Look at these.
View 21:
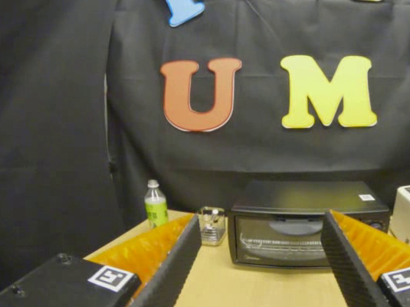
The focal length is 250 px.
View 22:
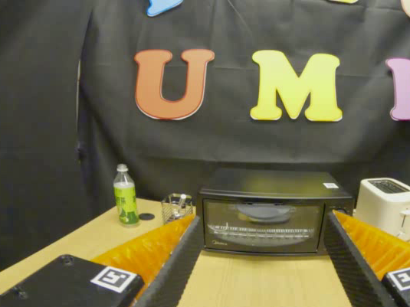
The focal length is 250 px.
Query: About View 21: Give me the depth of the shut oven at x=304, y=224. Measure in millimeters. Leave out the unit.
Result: 437
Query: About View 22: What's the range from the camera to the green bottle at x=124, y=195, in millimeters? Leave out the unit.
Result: 669
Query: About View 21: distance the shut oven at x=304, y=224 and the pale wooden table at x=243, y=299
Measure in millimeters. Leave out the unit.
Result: 224
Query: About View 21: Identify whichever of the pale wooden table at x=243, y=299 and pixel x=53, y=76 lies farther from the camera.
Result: pixel x=53, y=76
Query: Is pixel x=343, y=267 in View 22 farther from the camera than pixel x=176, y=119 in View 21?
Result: nope
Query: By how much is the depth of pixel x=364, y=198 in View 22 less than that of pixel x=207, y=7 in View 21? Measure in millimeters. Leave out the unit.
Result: 313
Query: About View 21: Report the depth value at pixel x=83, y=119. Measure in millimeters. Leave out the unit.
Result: 894
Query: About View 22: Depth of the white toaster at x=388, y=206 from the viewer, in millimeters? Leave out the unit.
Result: 460
